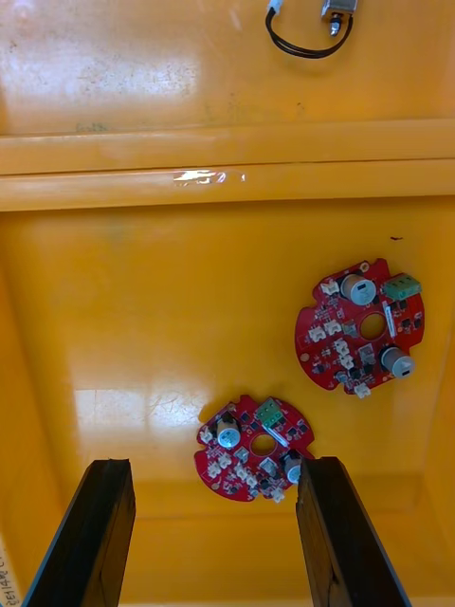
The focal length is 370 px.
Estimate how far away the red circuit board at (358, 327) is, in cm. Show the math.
Real span ≈ 7.4 cm
Opposite edges: (309, 377), (389, 297)
Span in the image = sqrt((389 - 309)^2 + (377 - 297)^2) = 113 px
Depth = focal length * real span / span in the image = 370 * 7.4 / 113 = 24.2 cm
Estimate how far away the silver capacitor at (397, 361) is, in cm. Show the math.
Real span ≈ 1.5 cm
Opposite edges: (389, 371), (405, 353)
Span in the image = sqrt((405 - 389)^2 + (371 - 353)^2) = 24 px
Depth = focal length * real span / span in the image = 370 * 1.5 / 24 = 23.1 cm
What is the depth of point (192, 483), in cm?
30.6
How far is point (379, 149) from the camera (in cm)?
15.6
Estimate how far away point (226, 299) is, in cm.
24.9
